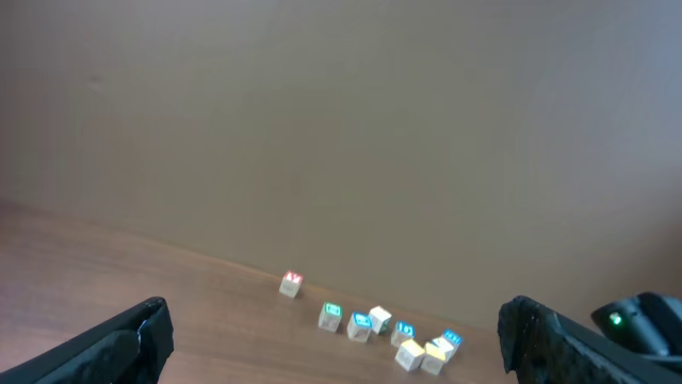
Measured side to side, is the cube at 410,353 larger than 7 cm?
No.

